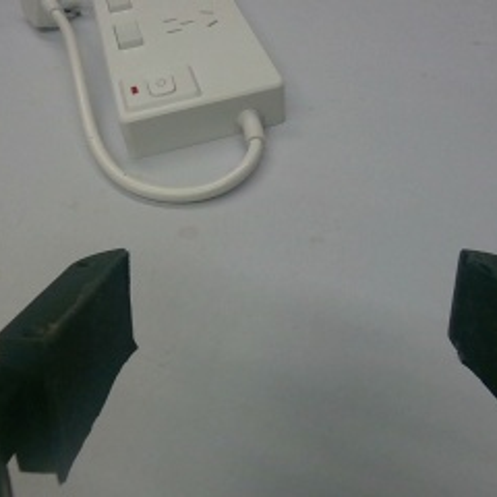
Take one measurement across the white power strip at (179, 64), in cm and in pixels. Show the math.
Real span ~ 8.2 cm
Endpoints: (112, 79), (260, 47)
Span in the image = sqrt((260 - 112)**2 + (79 - 47)**2) = 151 px
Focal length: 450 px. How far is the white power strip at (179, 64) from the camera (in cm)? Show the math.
Distance = focal length * real span / span in the image = 450 * 8.2 / 151 = 24.4 cm
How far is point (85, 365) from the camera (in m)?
0.076
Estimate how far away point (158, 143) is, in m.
0.233
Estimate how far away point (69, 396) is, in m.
0.071
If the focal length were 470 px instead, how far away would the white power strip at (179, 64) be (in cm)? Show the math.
Distance = focal length * real span / span in the image = 470 * 8.2 / 151 = 25.5 cm
